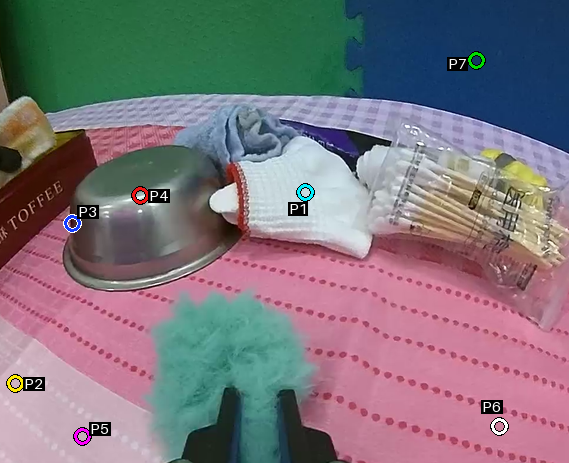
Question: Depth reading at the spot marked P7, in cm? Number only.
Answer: 37.3

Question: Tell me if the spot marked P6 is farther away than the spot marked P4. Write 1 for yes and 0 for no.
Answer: 0

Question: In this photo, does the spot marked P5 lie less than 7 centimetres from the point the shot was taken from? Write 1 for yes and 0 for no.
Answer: 0

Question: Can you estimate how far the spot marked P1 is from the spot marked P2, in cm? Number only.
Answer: 18.9

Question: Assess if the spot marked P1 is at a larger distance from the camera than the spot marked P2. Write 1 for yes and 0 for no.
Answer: 1

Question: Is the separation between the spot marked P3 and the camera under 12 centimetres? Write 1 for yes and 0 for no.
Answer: 0

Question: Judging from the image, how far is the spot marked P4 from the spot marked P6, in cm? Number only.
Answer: 20.7

